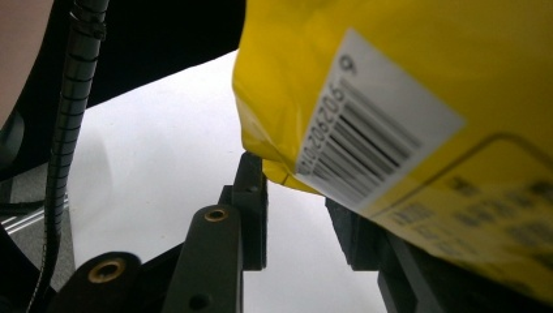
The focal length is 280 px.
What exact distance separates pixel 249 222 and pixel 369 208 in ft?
0.106

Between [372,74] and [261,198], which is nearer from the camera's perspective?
[372,74]

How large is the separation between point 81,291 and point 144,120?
31.5cm

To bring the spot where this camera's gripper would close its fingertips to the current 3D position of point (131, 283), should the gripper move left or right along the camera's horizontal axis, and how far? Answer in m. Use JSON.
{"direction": "left", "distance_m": 0.037}

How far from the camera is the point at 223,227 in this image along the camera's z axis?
0.067m

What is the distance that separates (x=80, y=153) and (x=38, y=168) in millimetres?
1152

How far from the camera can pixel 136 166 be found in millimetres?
291

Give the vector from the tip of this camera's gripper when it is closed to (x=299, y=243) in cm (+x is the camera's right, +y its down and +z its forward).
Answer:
(0.9, 6.1, 10.6)

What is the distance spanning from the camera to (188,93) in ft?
1.184

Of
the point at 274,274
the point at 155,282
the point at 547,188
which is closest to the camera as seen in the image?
the point at 547,188

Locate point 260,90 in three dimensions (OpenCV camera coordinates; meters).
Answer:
(-0.004, -0.018, 0.079)

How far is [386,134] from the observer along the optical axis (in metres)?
0.056

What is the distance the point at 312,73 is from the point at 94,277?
62 mm

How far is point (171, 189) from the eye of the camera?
267mm

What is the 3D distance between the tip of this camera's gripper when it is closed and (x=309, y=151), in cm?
3.7

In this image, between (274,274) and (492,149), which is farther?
(274,274)

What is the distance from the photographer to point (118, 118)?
345 millimetres

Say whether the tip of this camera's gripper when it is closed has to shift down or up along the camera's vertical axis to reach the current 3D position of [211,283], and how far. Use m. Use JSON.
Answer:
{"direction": "down", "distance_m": 0.017}

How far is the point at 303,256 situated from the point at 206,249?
165 millimetres

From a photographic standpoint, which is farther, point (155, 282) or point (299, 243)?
point (299, 243)

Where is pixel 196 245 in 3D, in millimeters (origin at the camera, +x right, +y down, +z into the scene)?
(-17, 19, 61)

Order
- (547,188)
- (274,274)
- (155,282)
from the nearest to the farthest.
1. (547,188)
2. (155,282)
3. (274,274)

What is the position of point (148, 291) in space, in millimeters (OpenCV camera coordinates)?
(-27, 29, 61)

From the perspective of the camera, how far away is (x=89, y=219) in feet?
0.841

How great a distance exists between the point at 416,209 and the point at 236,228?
41mm

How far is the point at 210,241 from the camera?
62 millimetres

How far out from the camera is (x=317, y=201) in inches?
9.45
